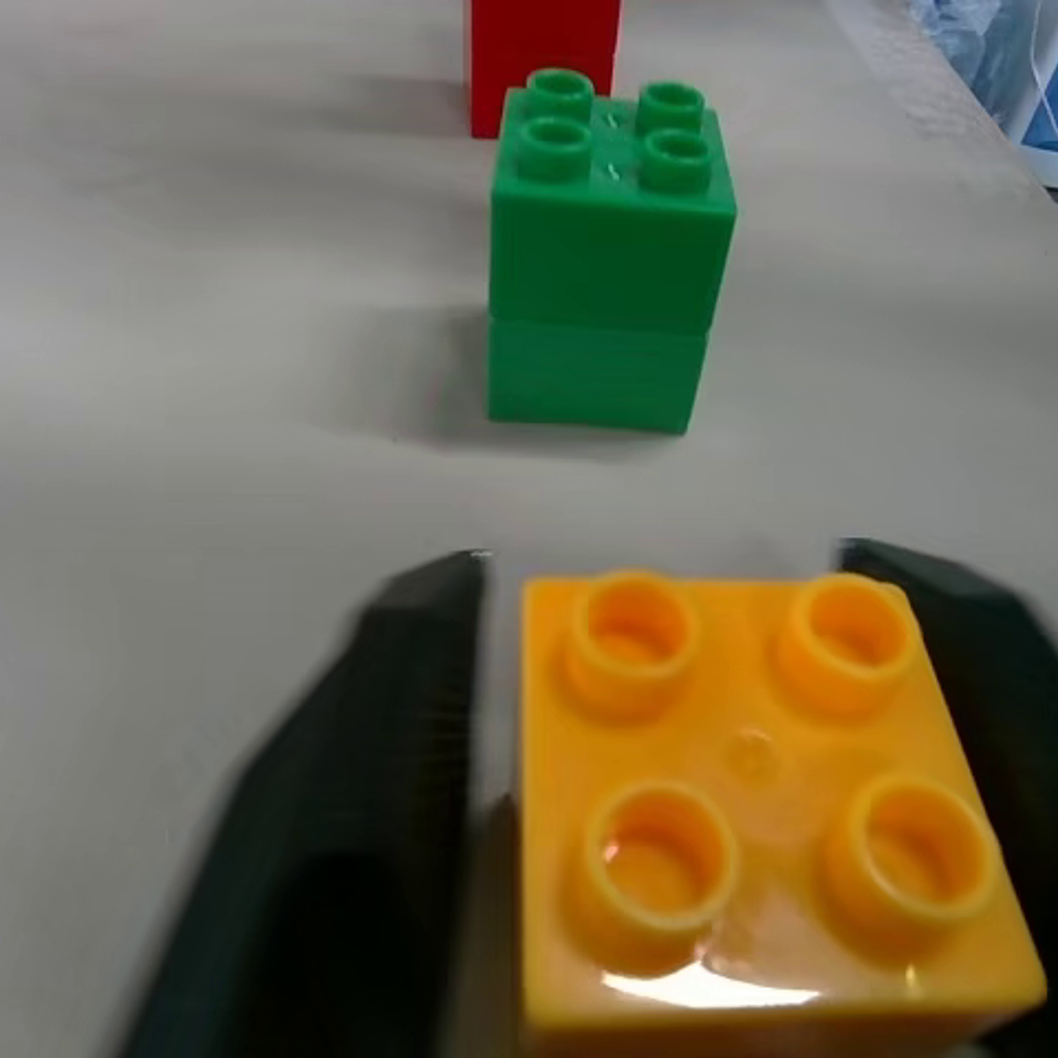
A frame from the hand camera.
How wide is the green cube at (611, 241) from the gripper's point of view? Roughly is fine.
Around 31 mm.

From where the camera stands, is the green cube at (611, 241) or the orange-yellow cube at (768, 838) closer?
The orange-yellow cube.

